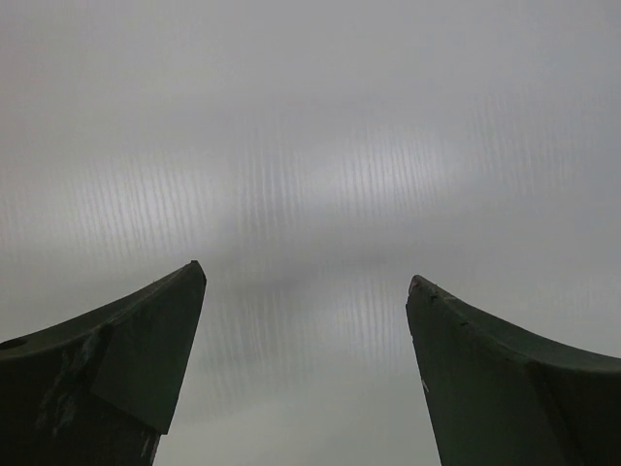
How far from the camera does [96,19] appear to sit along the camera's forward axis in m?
0.216

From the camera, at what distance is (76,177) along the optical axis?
218mm

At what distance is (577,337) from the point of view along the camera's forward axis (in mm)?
285

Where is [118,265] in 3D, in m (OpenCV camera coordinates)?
(-0.115, 0.016, 0.224)

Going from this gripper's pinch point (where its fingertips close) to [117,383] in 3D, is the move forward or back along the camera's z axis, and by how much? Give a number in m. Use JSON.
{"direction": "back", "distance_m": 0.053}

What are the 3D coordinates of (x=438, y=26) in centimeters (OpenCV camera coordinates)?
(8.4, -14.2, 25.3)

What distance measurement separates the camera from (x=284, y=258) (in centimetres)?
24.1

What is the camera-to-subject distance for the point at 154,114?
22.3 cm

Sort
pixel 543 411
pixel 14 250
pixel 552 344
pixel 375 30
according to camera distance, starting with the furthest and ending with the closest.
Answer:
pixel 375 30 → pixel 14 250 → pixel 552 344 → pixel 543 411

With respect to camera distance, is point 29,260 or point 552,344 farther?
point 29,260

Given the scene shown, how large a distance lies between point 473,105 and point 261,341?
21.4 centimetres

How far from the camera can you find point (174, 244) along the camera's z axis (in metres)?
0.229

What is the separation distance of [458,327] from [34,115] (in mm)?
245

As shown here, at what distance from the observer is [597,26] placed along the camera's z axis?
0.275 metres

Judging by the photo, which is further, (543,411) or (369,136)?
(369,136)

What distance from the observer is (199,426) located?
23.7cm

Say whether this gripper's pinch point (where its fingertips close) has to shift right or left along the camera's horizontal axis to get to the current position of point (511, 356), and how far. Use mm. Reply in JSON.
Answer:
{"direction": "right", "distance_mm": 45}

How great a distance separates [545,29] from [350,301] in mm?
237

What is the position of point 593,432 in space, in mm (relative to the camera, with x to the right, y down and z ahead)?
(41, 29, 55)

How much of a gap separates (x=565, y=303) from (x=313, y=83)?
0.242 metres

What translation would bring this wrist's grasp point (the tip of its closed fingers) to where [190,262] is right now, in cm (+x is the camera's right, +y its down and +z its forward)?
(-6.6, -0.4, 7.4)

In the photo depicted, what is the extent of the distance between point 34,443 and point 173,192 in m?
0.174

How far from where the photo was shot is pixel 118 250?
0.733 ft

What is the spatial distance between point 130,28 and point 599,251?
35.6 centimetres

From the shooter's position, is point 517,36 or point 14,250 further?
point 517,36

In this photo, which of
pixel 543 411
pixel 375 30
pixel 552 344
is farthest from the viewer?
pixel 375 30

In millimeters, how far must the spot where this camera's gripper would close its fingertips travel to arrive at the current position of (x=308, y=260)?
95
